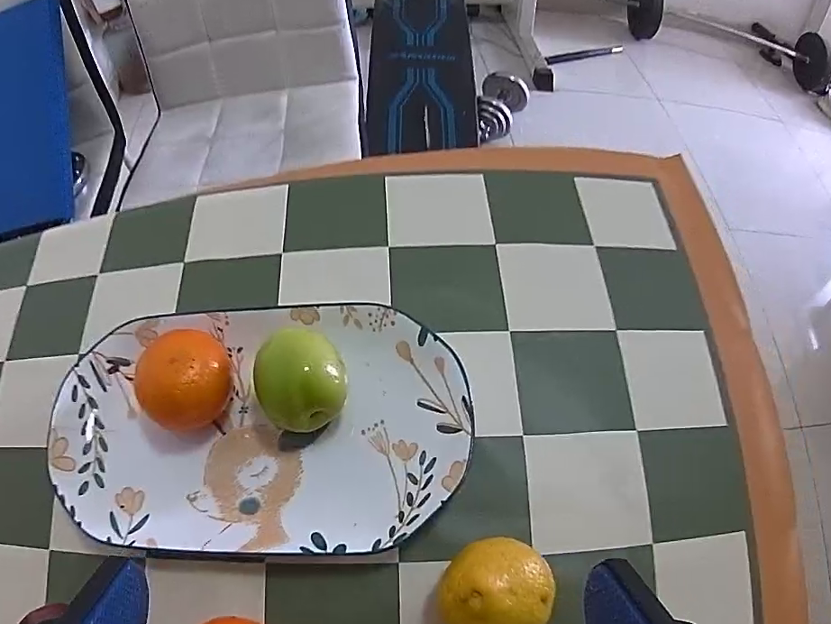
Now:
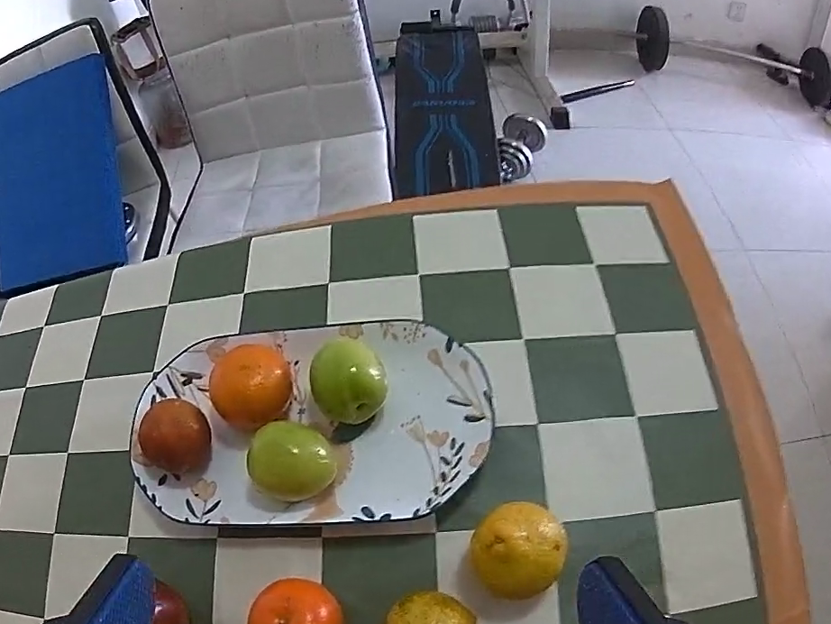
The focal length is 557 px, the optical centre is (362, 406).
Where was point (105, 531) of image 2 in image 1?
[25, 542]
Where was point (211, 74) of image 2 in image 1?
[174, 16]
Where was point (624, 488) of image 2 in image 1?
[619, 515]
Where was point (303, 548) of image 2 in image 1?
[244, 575]
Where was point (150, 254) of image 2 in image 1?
[98, 210]
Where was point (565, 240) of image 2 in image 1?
[560, 215]
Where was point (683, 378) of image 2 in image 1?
[689, 386]
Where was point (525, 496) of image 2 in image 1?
[506, 527]
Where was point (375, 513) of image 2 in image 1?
[327, 542]
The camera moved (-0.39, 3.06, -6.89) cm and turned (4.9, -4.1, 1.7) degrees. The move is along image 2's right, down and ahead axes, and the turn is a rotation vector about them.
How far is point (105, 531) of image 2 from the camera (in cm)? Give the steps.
Match in image 1: (25, 542)
Lens distortion: too large to triangulate
Depth by eye ≈ 41.3 cm
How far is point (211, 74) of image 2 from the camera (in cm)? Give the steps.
Match in image 1: (174, 16)
Lens distortion: too large to triangulate
Depth by eye ≈ 92.6 cm
